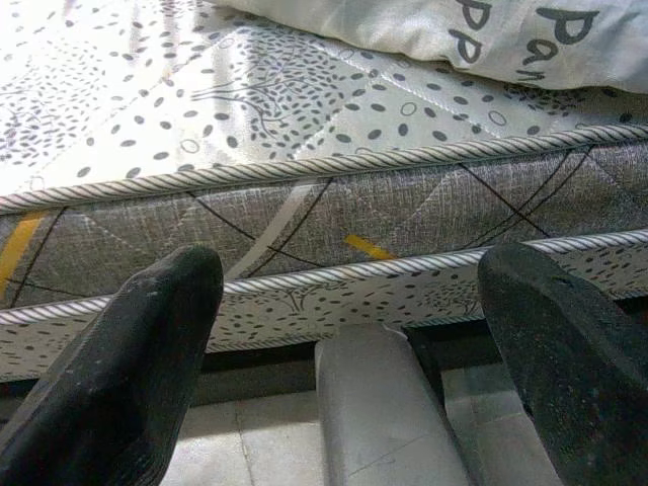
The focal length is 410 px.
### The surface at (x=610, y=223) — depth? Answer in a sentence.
In this image, the depth of the surface at (x=610, y=223) is roughly 9.4 inches.

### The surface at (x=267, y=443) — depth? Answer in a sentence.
In this image, the depth of the surface at (x=267, y=443) is roughly 19.0 inches.

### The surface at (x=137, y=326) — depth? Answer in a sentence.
In this image, the depth of the surface at (x=137, y=326) is roughly 2.5 inches.

